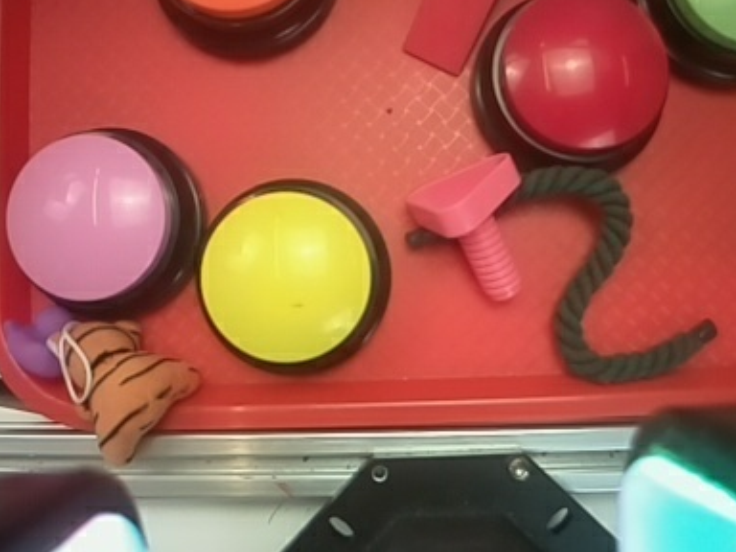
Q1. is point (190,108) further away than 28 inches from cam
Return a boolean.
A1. false

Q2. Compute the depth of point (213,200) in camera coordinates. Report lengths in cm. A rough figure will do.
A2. I'd say 30 centimeters.

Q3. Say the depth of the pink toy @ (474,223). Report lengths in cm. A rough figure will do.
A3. Depth: 25 centimeters.

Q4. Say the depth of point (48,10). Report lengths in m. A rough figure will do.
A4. It's roughly 0.30 meters from the lens.

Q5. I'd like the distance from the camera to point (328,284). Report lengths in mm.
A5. 258 millimeters or so.

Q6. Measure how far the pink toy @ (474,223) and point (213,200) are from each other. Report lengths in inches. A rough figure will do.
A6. roughly 5 inches

